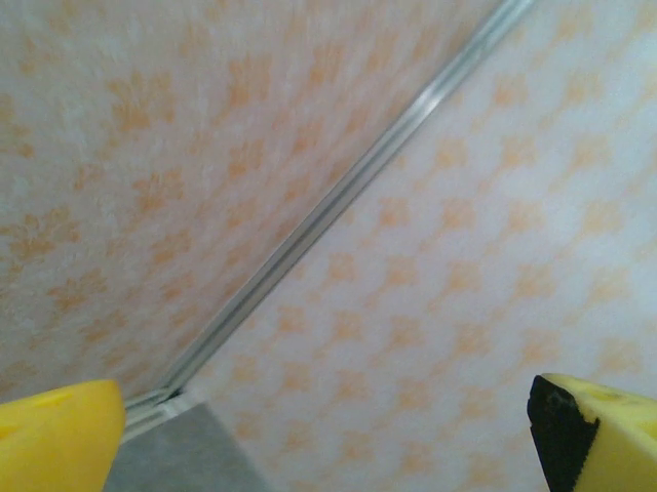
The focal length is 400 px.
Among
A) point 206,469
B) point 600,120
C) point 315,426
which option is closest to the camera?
point 600,120

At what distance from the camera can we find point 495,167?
23.49 inches

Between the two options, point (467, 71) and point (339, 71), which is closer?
point (339, 71)

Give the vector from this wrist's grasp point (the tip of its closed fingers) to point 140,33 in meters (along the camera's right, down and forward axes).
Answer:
(-0.110, -0.161, 0.143)

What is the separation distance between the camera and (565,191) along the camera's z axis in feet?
1.86

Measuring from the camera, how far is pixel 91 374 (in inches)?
20.08

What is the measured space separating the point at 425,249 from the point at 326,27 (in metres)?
0.37

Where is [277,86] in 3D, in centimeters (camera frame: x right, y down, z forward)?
(-4.1, -14.4, 36.1)

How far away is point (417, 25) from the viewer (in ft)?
1.50

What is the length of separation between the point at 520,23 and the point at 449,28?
157 millimetres

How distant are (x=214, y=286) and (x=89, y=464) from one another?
1.690ft

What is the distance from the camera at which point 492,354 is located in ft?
1.92

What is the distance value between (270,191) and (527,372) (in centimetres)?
43.8

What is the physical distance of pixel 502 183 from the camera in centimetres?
59.3

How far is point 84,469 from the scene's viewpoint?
7.8 cm

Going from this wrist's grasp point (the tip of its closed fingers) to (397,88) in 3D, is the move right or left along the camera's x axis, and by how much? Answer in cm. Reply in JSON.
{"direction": "right", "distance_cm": 9.9}

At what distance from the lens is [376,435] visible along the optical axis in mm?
625

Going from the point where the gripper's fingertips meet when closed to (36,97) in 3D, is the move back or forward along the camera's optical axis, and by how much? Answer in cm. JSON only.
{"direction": "forward", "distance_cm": 12.8}

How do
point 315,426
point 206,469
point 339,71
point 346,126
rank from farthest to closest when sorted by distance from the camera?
point 315,426 → point 206,469 → point 346,126 → point 339,71

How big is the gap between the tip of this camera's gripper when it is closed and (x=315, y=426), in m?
0.62

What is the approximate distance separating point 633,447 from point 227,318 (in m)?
0.66

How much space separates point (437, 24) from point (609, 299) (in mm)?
429

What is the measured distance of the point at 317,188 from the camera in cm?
59.7

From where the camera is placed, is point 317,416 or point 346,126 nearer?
point 346,126

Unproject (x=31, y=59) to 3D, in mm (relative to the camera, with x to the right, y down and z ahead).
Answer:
(-151, -97, 206)

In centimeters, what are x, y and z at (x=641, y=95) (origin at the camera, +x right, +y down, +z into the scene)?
(43.6, -20.8, 54.9)

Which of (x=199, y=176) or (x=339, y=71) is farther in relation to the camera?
(x=339, y=71)
